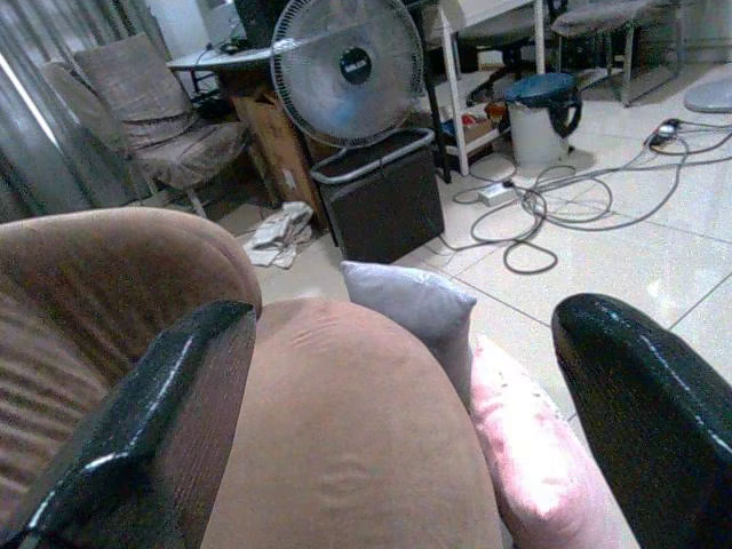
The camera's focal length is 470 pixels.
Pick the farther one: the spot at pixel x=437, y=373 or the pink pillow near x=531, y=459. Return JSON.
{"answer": "spot at pixel x=437, y=373"}
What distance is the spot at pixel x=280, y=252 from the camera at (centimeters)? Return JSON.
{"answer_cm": 175.3}
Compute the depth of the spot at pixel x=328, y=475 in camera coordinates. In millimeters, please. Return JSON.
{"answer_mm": 508}
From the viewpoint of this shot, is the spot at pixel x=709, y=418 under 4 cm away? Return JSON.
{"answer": false}
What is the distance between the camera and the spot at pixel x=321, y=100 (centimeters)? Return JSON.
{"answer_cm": 133.2}
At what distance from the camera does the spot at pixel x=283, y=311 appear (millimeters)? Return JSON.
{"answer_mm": 834}
